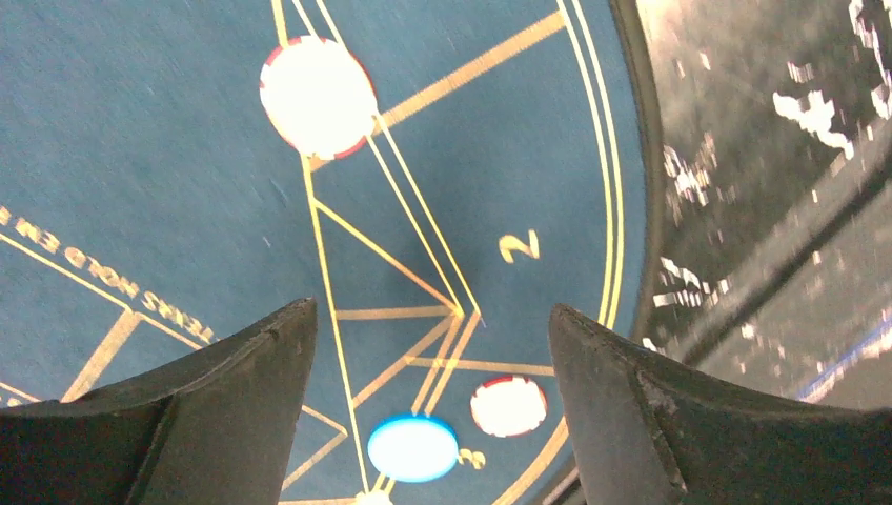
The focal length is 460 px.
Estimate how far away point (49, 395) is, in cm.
23.5
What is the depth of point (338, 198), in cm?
18.7
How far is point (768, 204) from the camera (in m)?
0.198
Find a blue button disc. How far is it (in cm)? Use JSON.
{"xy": [413, 444], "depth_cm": 25.2}
